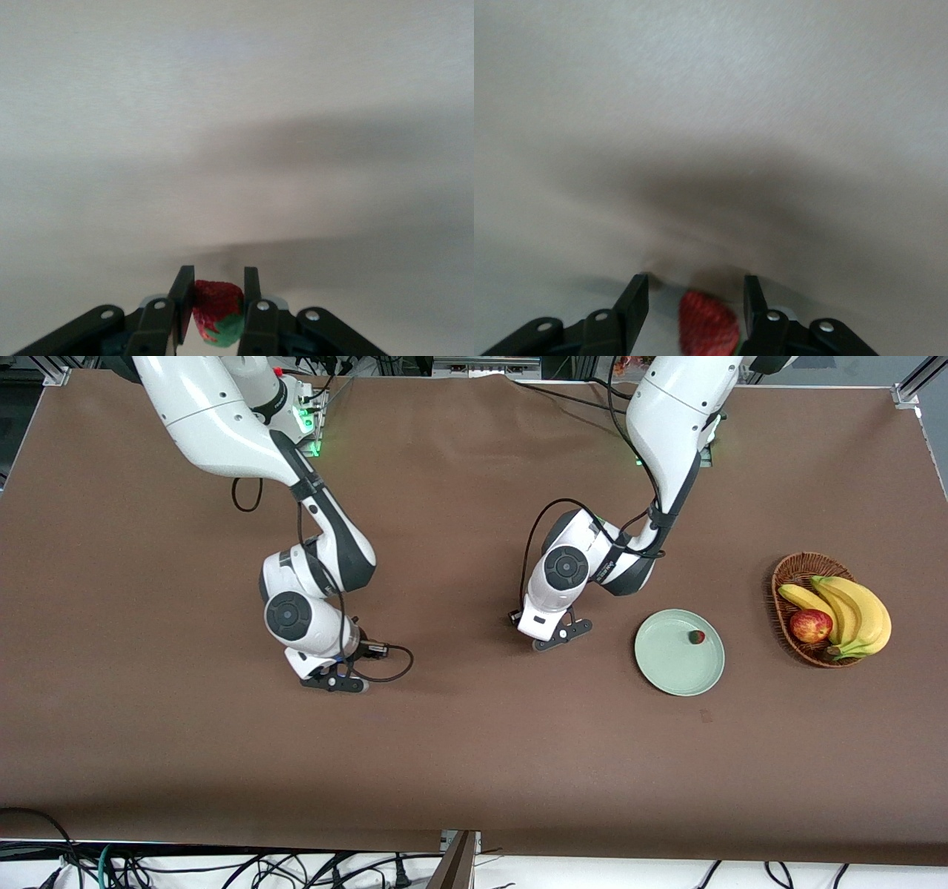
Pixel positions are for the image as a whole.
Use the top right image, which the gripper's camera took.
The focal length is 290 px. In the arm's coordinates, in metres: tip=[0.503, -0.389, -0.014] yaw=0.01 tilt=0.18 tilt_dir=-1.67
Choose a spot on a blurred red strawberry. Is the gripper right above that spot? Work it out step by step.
Blurred red strawberry: pixel (707, 327)
Where the gripper would land: (695, 290)
Error right in the image ≈ 0.008 m
Error up in the image ≈ -0.004 m
Image right, in the arm's axes = (cos(yaw), sin(yaw)) = (cos(0.01), sin(0.01)) = (1.000, 0.010)
Image up, in the arm's axes = (-sin(yaw), cos(yaw)) = (-0.010, 1.000)
Move = error right × image right + error up × image up = 0.008 × (1.000, 0.010) + (-0.004) × (-0.010, 1.000) = (0.008, -0.004) m
Target = tip + move = (0.503, -0.389) + (0.008, -0.004) = (0.511, -0.393) m
Length of the move = √(0.008² + (-0.004)²) = 0.009 m
Lined up (within 0.02 m)? 0.009 < 0.02, so yes
